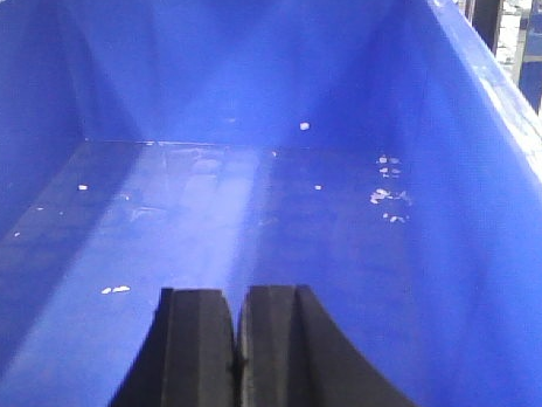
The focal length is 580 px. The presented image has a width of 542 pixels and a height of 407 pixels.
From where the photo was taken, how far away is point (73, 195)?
50.7 cm

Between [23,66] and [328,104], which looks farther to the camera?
[328,104]

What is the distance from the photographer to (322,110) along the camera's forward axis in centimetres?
56.3

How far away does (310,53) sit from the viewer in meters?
0.533

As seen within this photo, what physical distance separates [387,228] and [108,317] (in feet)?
0.736

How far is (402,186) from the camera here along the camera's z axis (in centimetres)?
52.1

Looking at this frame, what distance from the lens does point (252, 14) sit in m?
0.517

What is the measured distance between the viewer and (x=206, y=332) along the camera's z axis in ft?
0.320

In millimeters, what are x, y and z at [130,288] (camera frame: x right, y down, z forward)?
(-99, 60, 406)

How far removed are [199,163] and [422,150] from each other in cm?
22.5

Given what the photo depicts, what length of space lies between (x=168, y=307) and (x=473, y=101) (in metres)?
0.218

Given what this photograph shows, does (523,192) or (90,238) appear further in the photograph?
(90,238)

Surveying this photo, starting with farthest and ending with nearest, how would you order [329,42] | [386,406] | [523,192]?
[329,42] > [523,192] > [386,406]

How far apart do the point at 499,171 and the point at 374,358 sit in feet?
0.525

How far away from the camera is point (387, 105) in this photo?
550 mm

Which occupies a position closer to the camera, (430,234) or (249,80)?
(430,234)

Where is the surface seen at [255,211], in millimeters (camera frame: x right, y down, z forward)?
(-13, 6, 489)

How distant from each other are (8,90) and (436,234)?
0.340 metres

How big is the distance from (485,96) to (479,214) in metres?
0.053

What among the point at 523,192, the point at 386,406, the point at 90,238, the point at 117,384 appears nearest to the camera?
the point at 386,406

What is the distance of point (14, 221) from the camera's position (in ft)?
1.528

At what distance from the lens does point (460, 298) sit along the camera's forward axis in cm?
29.3

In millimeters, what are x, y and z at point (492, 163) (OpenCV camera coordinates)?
(92, -17, 249)
